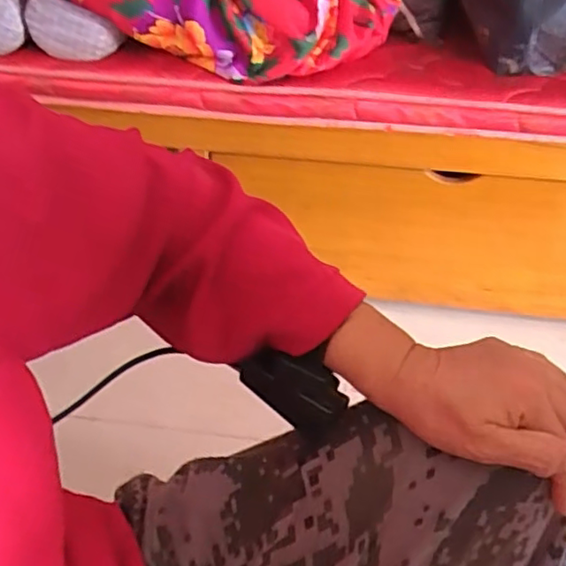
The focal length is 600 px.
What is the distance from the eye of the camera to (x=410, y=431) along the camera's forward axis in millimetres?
378

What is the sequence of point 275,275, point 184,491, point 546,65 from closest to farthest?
point 275,275, point 184,491, point 546,65

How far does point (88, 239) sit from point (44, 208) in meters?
0.04

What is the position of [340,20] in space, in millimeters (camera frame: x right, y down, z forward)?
(97, -444, 977)

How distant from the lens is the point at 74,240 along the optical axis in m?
0.32

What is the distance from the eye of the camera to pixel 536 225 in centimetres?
102.8

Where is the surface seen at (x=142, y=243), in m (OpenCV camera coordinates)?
(-0.081, -0.024, 0.362)

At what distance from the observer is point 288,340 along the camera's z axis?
0.38m

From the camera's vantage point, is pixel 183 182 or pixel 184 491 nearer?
pixel 183 182

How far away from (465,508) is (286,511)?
11.4cm

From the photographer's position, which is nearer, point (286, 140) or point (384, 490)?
point (384, 490)

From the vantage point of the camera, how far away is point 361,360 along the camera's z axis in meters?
0.38

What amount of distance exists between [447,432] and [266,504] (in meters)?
0.13

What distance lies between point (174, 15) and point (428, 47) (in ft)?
1.51

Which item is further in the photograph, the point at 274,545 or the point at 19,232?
the point at 274,545

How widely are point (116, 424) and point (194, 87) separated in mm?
575

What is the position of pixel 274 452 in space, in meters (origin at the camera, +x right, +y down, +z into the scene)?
(-0.005, 0.118, 0.442)

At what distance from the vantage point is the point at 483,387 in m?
0.36

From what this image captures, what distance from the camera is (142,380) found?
1.07 meters

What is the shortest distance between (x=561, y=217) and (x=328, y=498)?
799 millimetres

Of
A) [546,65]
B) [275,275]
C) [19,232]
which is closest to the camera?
[19,232]

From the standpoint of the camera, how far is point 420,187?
1019mm

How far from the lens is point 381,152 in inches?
38.64
